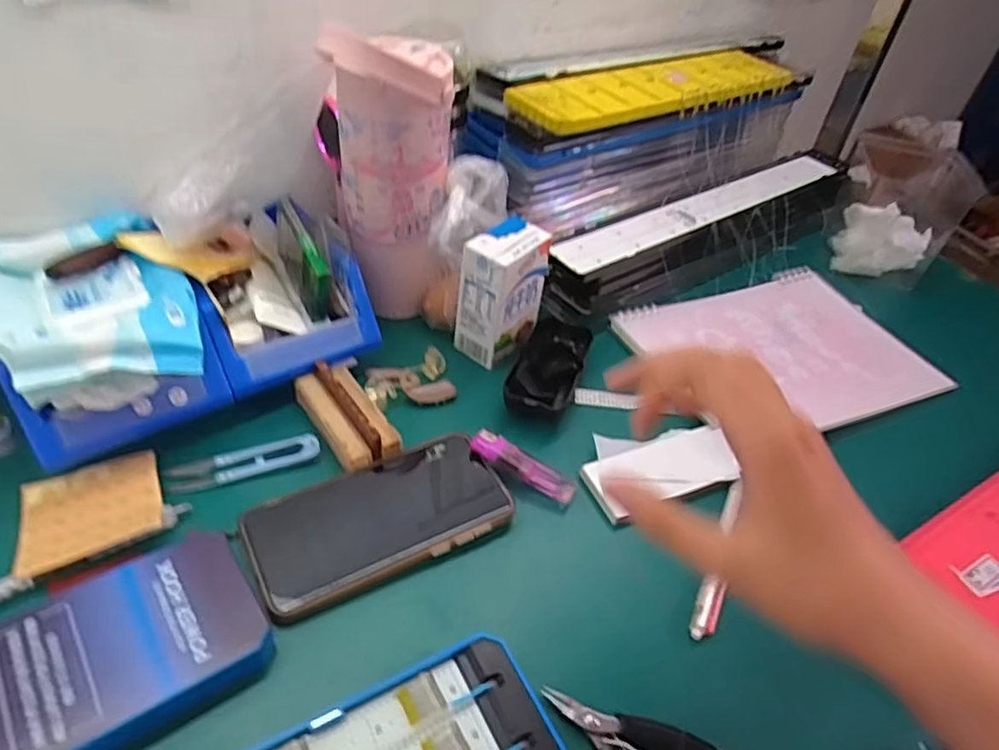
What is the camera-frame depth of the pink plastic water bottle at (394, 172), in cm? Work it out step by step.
Edge pixels: (381, 35), (415, 316)
Physical size across the view ≈ 22.8 cm
Size in the image = √((415 - 381)² + (316 - 35)²) = 283 px
Focal length ≈ 670 px
Depth = focal length · physical size / size in the image = 670 · 22.8 / 283 = 54.0 cm
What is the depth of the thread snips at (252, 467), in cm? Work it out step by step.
Edge pixels: (164, 483), (320, 446)
Physical size across the view ≈ 11.0 cm
Size in the image = √((320 - 164)² + (483 - 446)²) = 160 px
Depth = focal length · physical size / size in the image = 670 · 11.0 / 160 = 46.1 cm
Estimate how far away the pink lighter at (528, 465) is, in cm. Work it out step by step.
Edge pixels: (473, 436), (574, 496)
Physical size across the view ≈ 8.2 cm
Size in the image = √((574 - 473)² + (496 - 436)²) = 117 px
Depth = focal length · physical size / size in the image = 670 · 8.2 / 117 = 47.0 cm
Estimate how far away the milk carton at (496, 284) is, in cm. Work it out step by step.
Edge pixels: (506, 219), (492, 368)
Physical size across the view ≈ 12.3 cm
Size in the image = √((506 - 492)² + (368 - 219)²) = 150 px
Depth = focal length · physical size / size in the image = 670 · 12.3 / 150 = 54.9 cm
